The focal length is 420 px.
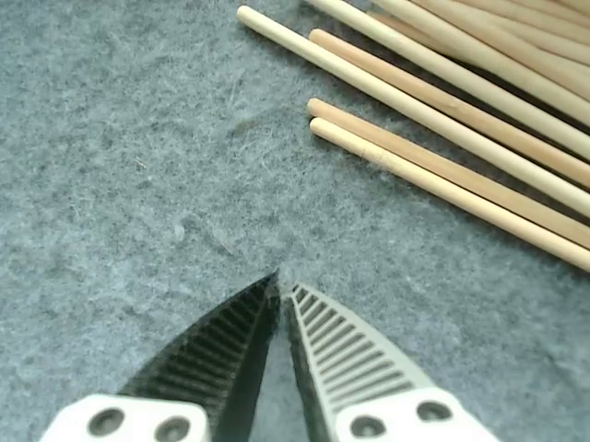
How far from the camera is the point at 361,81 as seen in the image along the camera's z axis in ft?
0.46

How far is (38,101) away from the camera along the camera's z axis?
0.16 metres

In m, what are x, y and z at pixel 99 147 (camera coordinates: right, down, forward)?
(-0.073, -0.027, 0.155)

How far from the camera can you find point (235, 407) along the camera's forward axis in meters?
0.08

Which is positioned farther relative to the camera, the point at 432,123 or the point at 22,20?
the point at 22,20

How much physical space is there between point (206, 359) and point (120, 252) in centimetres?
7.6

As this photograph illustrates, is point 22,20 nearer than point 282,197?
No

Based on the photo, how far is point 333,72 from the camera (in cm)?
14.3

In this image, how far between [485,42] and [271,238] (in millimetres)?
94

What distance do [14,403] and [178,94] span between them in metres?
0.13

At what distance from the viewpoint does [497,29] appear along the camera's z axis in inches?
5.26

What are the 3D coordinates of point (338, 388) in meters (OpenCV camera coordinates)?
(0.009, 0.033, 0.082)

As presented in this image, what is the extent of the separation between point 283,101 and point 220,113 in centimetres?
2.3

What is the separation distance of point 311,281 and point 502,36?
10.0cm

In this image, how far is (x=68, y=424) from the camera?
0.07m

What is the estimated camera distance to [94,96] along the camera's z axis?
158 millimetres

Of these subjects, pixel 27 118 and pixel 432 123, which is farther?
pixel 27 118

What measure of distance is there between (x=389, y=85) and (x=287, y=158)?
4.2 cm

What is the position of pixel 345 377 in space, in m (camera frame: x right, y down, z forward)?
(0.010, 0.032, 0.085)

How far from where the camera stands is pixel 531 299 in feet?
0.43

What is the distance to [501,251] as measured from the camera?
132 mm
